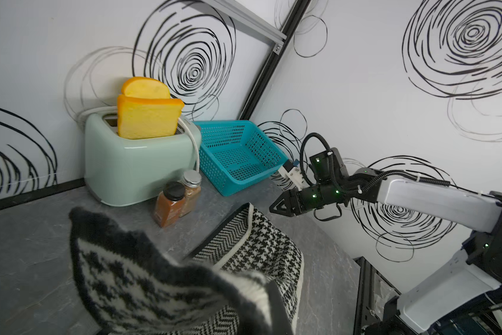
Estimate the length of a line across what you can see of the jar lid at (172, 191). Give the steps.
Physical span ≈ 4.1 cm
Edges: (163, 191), (184, 191)
Span in pixels = 184 - 163 = 21 px
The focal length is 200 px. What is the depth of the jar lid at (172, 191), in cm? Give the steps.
Distance = focal length · physical span / span in pixels = 200 · 4.1 / 21 = 39.0 cm
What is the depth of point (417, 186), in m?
0.40
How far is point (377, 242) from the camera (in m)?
0.75
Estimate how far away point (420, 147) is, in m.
0.60
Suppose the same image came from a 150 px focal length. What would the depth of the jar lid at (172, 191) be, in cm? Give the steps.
Distance = focal length · physical span / span in pixels = 150 · 4.1 / 21 = 29.3 cm
